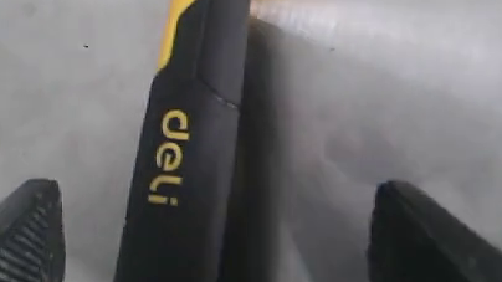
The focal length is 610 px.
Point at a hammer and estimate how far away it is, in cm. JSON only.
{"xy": [172, 240], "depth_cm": 16.1}
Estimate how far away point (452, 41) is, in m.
0.169
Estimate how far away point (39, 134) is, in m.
0.229
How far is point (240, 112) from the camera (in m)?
0.195
